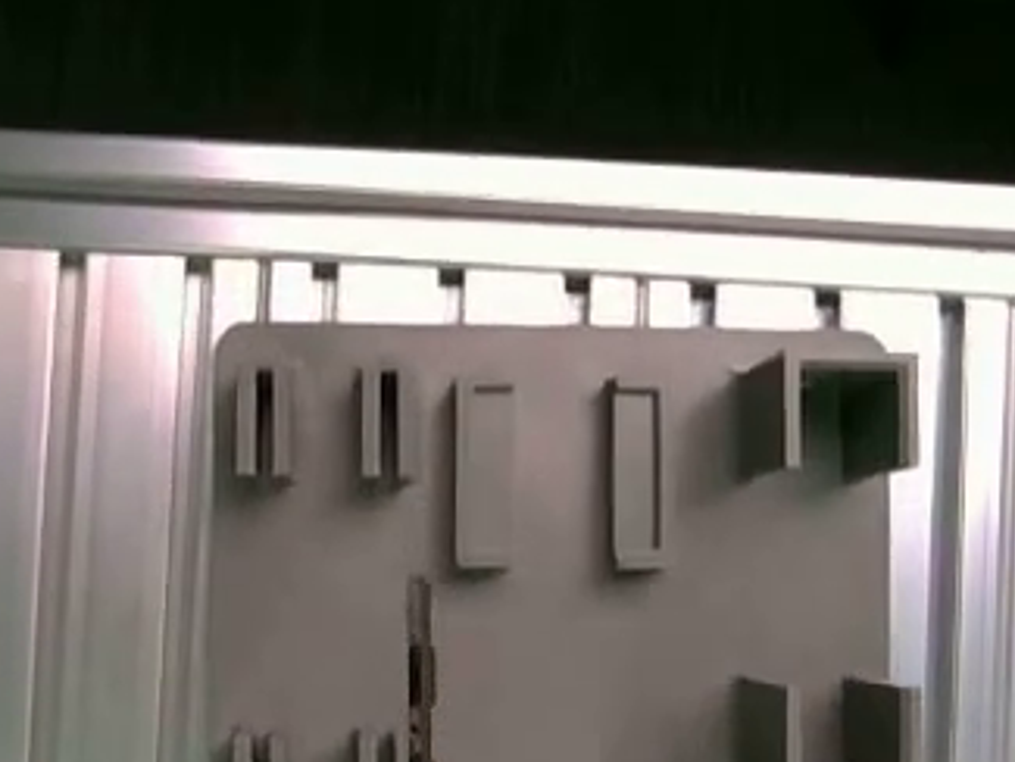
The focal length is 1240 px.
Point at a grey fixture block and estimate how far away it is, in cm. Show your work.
Position in the image: (632, 582)
Opposite edges: (209, 683), (899, 689)
Size in pixels = sqrt((899 - 209)**2 + (689 - 683)**2) = 690 px
Physical size ~ 20.0 cm
Depth = focal length * physical size / size in pixels = 1240 * 20.0 / 690 = 35.9 cm
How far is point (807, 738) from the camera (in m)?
0.373
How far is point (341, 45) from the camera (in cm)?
117.1
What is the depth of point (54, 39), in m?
1.166
